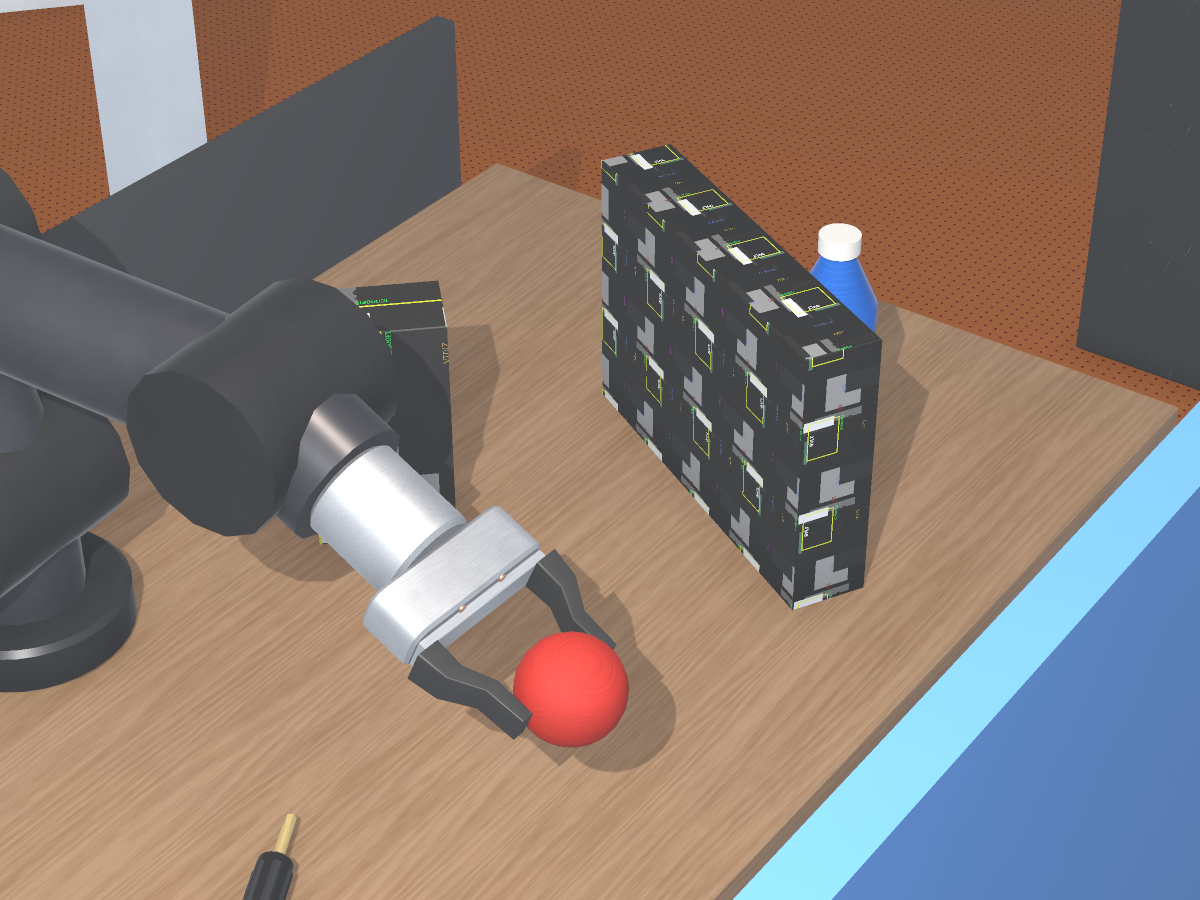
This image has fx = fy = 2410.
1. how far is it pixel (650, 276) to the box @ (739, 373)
0.13 m
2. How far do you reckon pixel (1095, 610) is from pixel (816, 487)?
0.87 m
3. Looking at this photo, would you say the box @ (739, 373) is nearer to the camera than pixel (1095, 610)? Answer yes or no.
no
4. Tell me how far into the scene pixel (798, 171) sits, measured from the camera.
3.66 m
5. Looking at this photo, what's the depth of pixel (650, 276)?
1.70 m
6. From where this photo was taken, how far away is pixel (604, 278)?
1.77 m
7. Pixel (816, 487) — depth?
1.57 m
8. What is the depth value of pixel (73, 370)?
1.40 m
